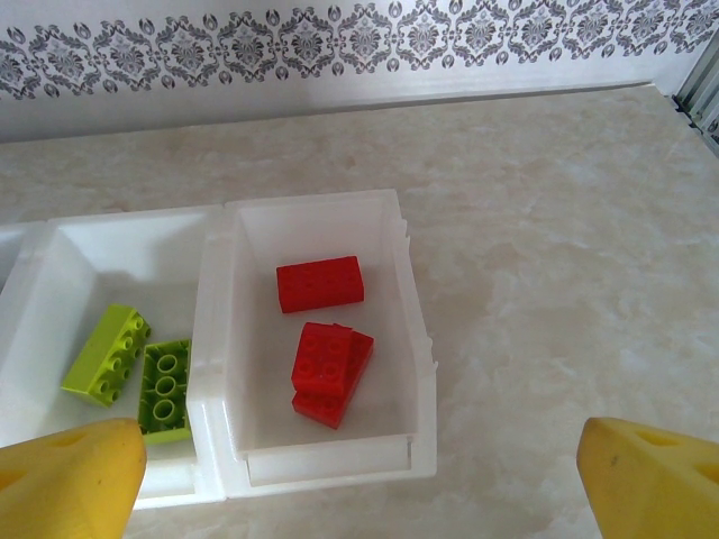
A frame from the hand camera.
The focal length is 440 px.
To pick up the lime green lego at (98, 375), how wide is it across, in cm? About 3.3 cm
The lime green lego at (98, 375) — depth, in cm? About 28.4 cm
